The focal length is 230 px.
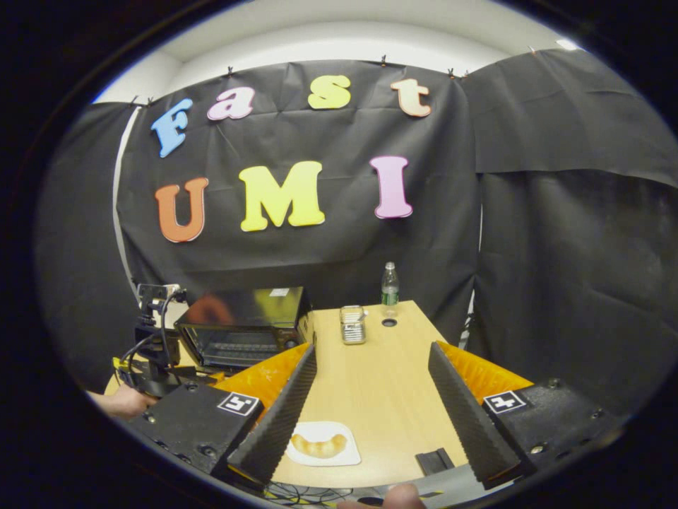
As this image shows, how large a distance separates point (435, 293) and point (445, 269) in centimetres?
14.5

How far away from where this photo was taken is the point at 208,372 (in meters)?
0.456

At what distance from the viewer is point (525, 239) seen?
65.1 centimetres

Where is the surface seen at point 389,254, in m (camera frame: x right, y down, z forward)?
(0.225, 0.002, 0.991)

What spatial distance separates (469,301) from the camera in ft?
3.479

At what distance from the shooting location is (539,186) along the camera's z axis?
1.755 feet

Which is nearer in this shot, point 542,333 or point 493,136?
point 542,333

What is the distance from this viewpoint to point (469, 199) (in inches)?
35.33

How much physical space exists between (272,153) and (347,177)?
14.17 inches

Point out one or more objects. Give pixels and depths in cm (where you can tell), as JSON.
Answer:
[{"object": "curved golden pastry", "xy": [319, 445]}, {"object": "metal wire holder", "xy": [353, 325]}, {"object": "oven", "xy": [241, 329], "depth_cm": 44.9}, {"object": "small black block", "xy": [435, 460]}]

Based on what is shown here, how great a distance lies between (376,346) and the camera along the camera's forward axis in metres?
0.617

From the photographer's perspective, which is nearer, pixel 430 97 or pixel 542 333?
pixel 542 333

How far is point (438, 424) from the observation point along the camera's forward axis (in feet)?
0.971

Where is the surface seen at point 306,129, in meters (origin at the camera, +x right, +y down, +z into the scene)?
(-0.162, -0.627, 0.849)

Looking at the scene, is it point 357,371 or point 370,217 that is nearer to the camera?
point 357,371

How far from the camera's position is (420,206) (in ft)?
3.129

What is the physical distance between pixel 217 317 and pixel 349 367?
1.230 feet

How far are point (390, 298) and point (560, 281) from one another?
65.5 centimetres
